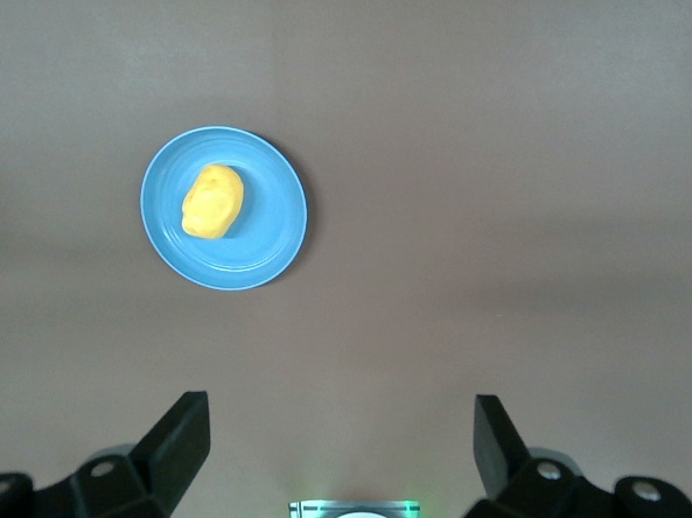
the plate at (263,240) fingertip range:
42 cm.
